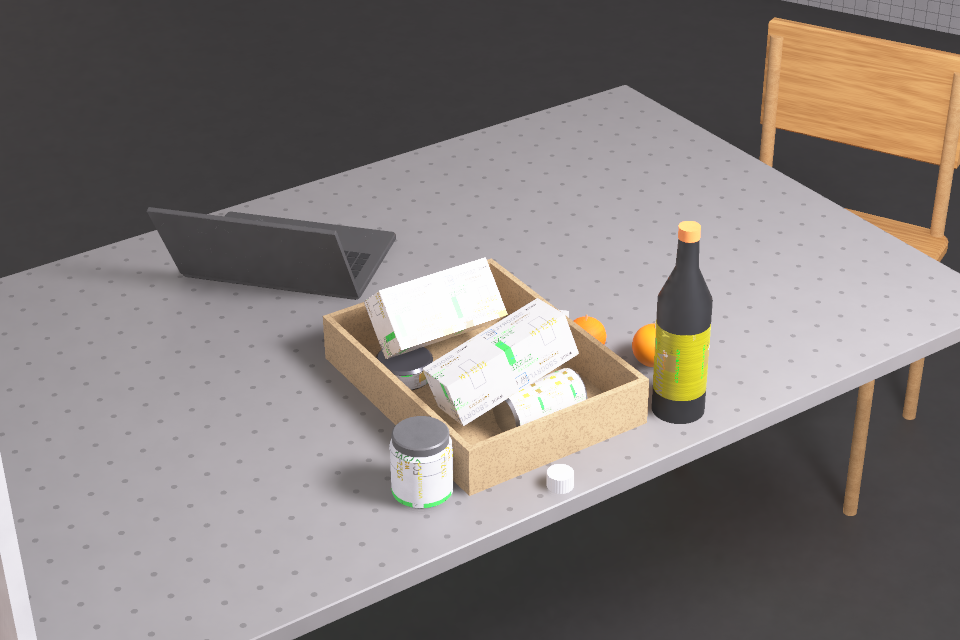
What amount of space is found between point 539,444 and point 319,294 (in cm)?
56.4

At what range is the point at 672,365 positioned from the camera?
7.959 ft

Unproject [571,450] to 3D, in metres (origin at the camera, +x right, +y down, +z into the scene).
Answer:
(0.127, 0.181, 2.416)

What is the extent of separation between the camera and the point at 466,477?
7.653 feet

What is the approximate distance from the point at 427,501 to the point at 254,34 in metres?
3.571

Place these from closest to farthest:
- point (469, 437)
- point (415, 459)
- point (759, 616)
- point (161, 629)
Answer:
point (161, 629) → point (415, 459) → point (469, 437) → point (759, 616)

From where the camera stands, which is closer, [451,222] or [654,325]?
[654,325]

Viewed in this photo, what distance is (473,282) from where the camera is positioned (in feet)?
8.437

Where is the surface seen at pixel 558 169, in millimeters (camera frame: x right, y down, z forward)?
(141, -270, 3130)

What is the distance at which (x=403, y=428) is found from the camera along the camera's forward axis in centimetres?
230.3

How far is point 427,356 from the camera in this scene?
255.9 centimetres

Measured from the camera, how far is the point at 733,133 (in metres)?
4.994

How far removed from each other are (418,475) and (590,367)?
382 mm

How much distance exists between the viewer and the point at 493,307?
2575 millimetres

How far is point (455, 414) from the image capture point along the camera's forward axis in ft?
7.848

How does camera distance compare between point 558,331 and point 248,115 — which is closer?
point 558,331

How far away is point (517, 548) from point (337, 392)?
1.019 metres
